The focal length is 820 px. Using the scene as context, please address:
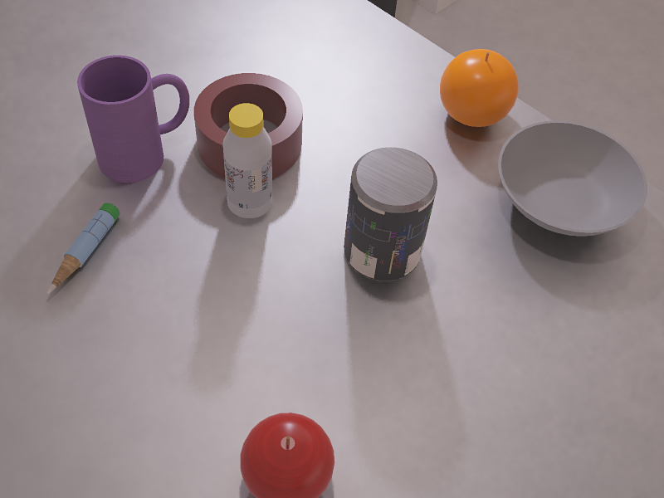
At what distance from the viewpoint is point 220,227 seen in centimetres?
79.7

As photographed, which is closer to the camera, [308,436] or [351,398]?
[308,436]

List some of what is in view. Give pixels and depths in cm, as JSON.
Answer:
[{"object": "bottle", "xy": [247, 163], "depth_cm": 74.0}, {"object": "marker", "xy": [85, 243], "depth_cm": 75.5}, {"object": "mug", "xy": [127, 120], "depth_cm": 75.8}]

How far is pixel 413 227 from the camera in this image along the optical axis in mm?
705

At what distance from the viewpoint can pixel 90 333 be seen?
0.72 m

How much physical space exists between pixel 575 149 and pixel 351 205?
0.28 meters

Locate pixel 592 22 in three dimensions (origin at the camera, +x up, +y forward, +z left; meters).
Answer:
(0.690, 2.510, -0.794)

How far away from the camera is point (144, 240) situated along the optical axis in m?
0.78

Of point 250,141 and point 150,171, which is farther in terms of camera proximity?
point 150,171

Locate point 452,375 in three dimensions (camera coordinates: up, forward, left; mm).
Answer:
(-110, 714, -105)

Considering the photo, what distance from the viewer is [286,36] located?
3.178 feet

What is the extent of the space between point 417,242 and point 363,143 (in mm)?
181

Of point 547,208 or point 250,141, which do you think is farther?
point 547,208

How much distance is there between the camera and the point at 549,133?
2.799 ft

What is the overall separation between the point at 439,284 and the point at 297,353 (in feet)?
0.50

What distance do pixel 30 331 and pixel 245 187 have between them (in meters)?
0.23

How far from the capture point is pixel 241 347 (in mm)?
719

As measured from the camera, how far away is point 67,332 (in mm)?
719
